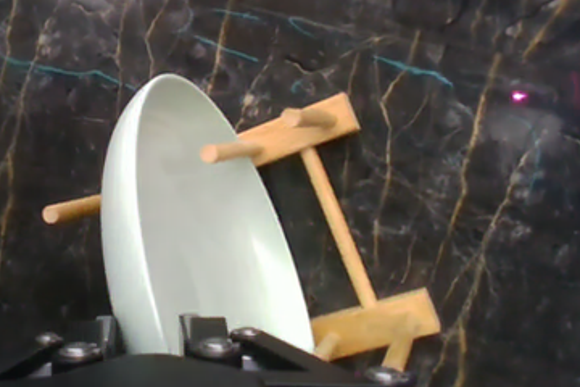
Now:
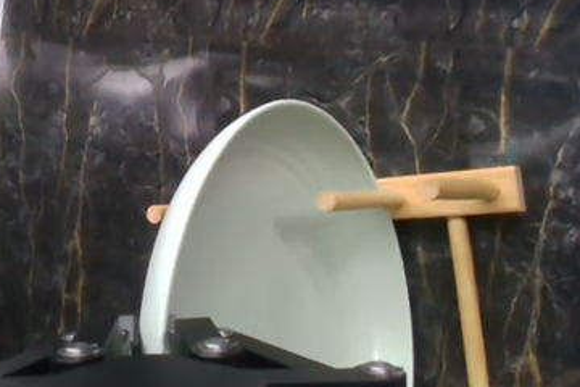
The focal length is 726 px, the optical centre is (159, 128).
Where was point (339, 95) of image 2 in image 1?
[323, 66]
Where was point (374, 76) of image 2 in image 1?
[363, 54]
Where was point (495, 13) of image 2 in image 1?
[491, 17]
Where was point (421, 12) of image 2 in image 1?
[421, 0]
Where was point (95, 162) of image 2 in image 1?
[40, 84]
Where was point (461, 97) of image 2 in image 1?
[443, 90]
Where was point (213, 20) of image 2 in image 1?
out of view
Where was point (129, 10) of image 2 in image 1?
out of view
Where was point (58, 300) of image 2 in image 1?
out of view
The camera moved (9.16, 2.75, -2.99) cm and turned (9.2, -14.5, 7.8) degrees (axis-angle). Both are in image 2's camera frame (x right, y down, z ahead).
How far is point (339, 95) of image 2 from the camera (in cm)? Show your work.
Match in image 1: (323, 66)
Lens distortion: small
Corrected for the turn = (323, 66) rotated by (-9.2, 14.5, -7.8) degrees = (528, 146)
Parallax in x = 528 - 339 = 189 px
Pixels from centre = 528 - 159 = 369 px
Depth = (focal length * move right - pixels from centre * move ahead) / parallax = (726 * 9.16 - 369 * (-2.99)) / 189 = (6650.16 - (-1103.31)) / 189 = 7753.47 / 189 = 41.0 cm
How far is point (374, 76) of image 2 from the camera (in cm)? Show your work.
Match in image 1: (363, 54)
Lens distortion: small
Corrected for the turn = (363, 54) rotated by (-9.2, 14.5, -7.8) degrees = (573, 126)
Parallax in x = 573 - 374 = 199 px
Pixels from centre = 573 - 159 = 414 px
Depth = (focal length * move right - pixels from centre * move ahead) / parallax = (726 * 9.16 - 414 * (-2.99)) / 199 = (6650.16 - (-1237.86)) / 199 = 7888.02 / 199 = 39.6 cm
